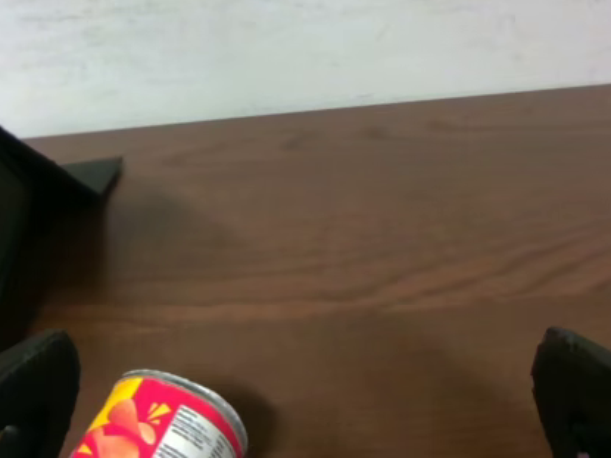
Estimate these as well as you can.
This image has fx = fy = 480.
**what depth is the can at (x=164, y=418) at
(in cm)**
19 centimeters

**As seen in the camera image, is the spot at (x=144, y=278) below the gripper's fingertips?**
no

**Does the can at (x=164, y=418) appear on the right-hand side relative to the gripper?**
no

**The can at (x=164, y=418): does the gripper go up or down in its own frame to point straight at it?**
down

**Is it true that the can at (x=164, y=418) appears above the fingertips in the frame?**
no

